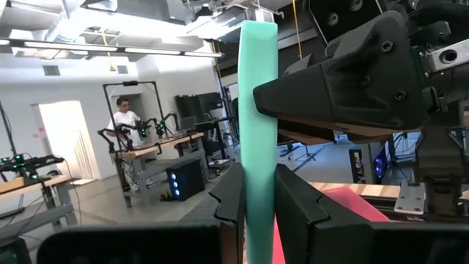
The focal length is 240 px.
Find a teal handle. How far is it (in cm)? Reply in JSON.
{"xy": [258, 125], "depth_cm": 9.9}
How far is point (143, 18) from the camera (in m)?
3.674
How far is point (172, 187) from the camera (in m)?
3.388
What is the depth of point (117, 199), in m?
3.977
